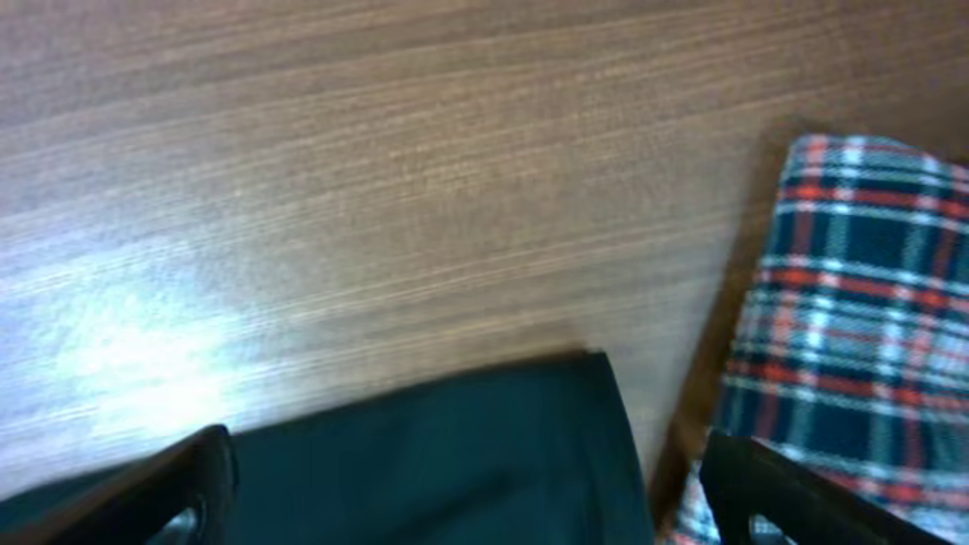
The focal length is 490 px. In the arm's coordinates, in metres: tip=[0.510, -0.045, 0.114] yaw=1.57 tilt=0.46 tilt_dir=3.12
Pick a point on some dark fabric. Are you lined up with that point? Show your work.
Dark fabric: at (486, 456)
Spot straight below the gripper: (477, 359)
Offset right in the image ≈ 0.004 m
Offset up in the image ≈ -0.042 m
Image right, in the arm's axes = (cos(yaw), sin(yaw)) = (cos(1.57), sin(1.57)) = (0.001, 1.000)
Image up, in the arm's axes = (-sin(yaw), cos(yaw)) = (-1.000, 0.001)
Move = offset right × image right + offset up × image up = 0.004 × (0.001, 1.000) + (-0.042) × (-1.000, 0.001) = (0.042, 0.004) m
Goal = tip + move = (0.510, -0.045) + (0.042, 0.004) = (0.552, -0.041) m
Distance to move = √(0.042² + 0.004²) = 0.042 m
Lined up (within 0.02 m)? 0.042 ≥ 0.02, so no
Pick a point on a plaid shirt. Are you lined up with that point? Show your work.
Plaid shirt: at (845, 388)
Spot straight below the gripper: (477, 359)
Offset right in the image ≈ 0.139 m
Offset up in the image ≈ -0.005 m
Image right, in the arm's axes = (cos(yaw), sin(yaw)) = (cos(1.57), sin(1.57)) = (0.001, 1.000)
Image up, in the arm's axes = (-sin(yaw), cos(yaw)) = (-1.000, 0.001)
Move = offset right × image right + offset up × image up = 0.139 × (0.001, 1.000) + (-0.005) × (-1.000, 0.001) = (0.005, 0.139) m
Goal = tip + move = (0.510, -0.045) + (0.005, 0.139) = (0.515, 0.094) m
Distance to move = √(0.005² + 0.139²) = 0.139 m
Lined up (within 0.02 m)? 0.139 ≥ 0.02, so no
